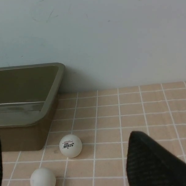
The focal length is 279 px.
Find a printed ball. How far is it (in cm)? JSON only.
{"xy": [70, 146], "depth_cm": 48.1}
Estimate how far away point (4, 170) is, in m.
0.514
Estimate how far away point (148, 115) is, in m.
0.560
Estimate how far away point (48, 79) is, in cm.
65.8
